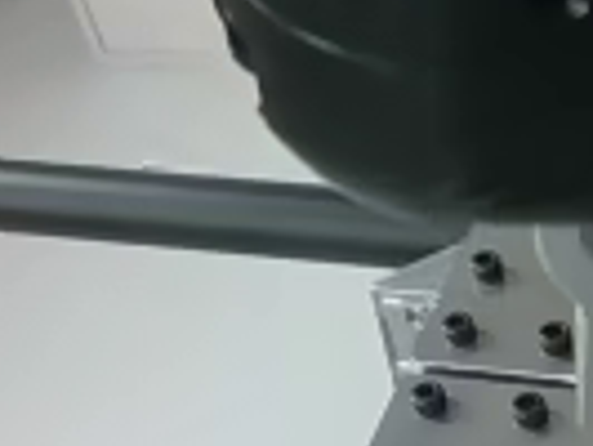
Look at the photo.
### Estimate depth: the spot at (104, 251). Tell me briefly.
The spot at (104, 251) sits about 6 feet away.

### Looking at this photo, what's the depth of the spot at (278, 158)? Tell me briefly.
I'd say 6 feet.

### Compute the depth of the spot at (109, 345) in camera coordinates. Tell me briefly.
Approximately 5 feet.

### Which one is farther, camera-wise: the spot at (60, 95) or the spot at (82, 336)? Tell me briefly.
The spot at (60, 95) is the farther one.

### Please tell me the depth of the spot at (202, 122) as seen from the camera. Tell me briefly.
Its depth is about 6 feet.

